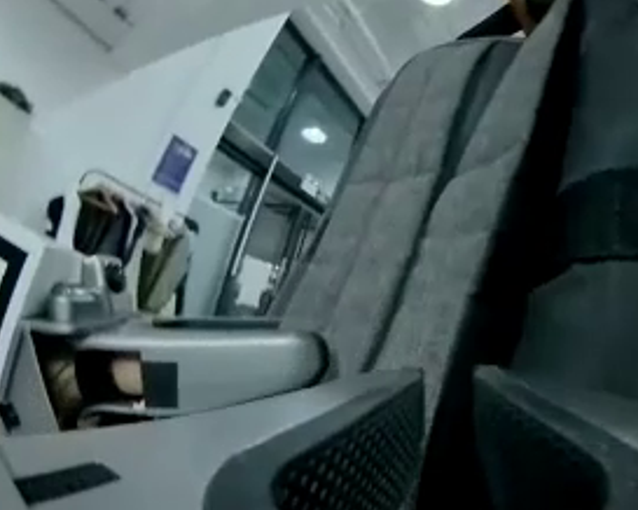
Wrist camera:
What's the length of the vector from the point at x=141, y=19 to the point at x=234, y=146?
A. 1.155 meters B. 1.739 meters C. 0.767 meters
B.
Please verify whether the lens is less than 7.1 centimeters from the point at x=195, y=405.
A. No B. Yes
A.
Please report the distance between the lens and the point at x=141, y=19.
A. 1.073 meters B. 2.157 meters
B.
